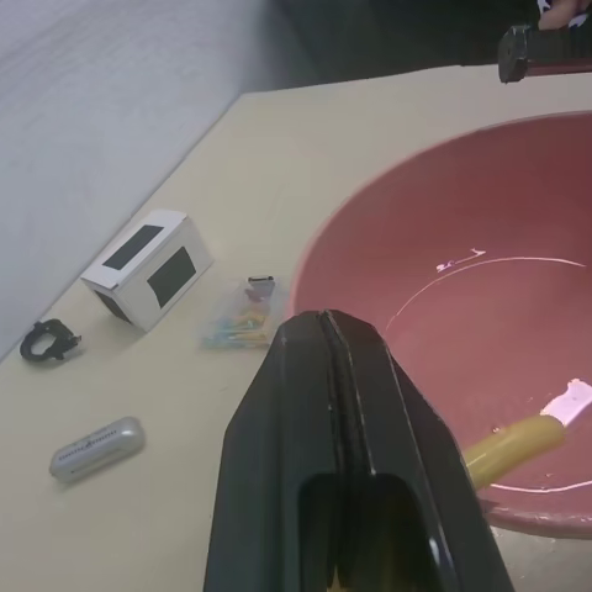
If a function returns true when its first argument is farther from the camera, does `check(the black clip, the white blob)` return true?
yes

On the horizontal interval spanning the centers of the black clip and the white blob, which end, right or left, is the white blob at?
right

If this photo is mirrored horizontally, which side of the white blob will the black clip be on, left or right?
right

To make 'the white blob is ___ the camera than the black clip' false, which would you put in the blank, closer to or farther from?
farther from

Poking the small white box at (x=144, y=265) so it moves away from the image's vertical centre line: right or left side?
right

